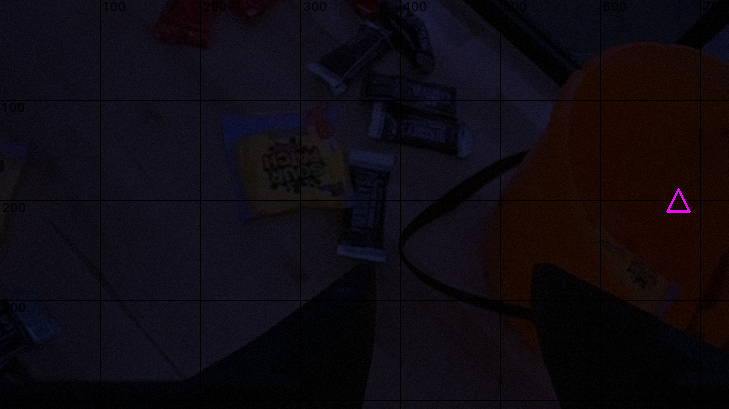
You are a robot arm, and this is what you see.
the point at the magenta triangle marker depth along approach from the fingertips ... 20.0 centimeters.
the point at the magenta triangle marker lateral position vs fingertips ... 16.6 centimeters right.
